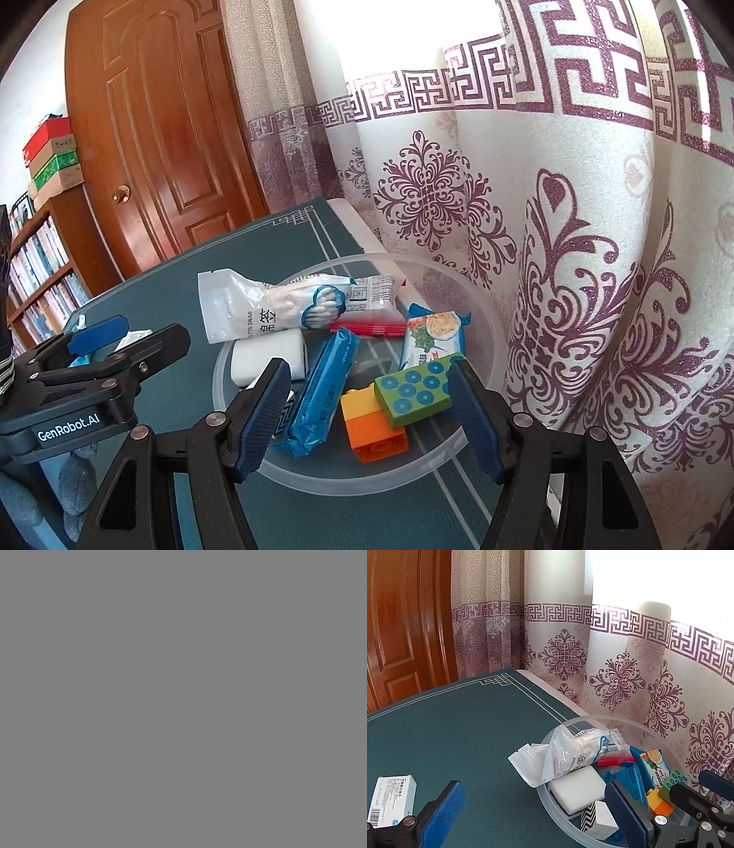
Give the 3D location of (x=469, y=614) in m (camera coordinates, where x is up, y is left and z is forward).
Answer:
(0.254, 0.223, 0.457)

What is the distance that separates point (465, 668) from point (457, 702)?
28.2 cm

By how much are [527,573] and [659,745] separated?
49.1cm

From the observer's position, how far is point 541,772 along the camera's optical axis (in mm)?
179

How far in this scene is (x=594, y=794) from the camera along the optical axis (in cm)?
17.4

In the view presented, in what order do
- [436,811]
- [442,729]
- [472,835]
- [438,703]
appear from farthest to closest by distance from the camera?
[438,703] → [442,729] → [472,835] → [436,811]

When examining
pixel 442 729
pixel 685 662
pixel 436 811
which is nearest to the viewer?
pixel 436 811

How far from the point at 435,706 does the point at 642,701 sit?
1.486 feet

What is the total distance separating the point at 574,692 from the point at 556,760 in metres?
0.383

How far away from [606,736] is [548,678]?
0.310m

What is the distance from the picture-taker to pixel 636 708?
382mm

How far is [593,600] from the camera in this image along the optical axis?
282 millimetres

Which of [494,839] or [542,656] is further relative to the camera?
[542,656]

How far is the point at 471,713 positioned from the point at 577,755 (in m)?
0.242

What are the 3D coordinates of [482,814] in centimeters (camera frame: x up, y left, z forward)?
(-13.0, 7.7, 16.9)

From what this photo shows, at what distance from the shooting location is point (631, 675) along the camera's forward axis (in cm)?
36.4

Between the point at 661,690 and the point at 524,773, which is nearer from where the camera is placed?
the point at 524,773

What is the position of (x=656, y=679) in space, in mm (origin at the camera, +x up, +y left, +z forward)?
(46, -211, 325)

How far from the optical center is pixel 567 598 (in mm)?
425

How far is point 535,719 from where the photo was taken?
33.7 cm

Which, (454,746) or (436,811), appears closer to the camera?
(436,811)

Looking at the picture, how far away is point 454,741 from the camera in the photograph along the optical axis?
268mm

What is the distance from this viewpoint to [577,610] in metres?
0.440
